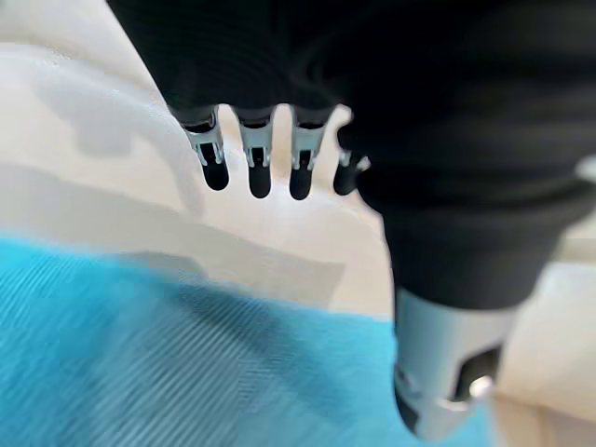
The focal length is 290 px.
- I'd like to know which is nearer the camera: point (436, 331) or point (84, 387).
- Point (436, 331).
- What is the depth value of point (23, 429) (centimetres)? No need to be exact.
- About 9 centimetres.
- Figure out whether point (414, 344) or point (149, 388) is nearer the camera.
- Point (414, 344).
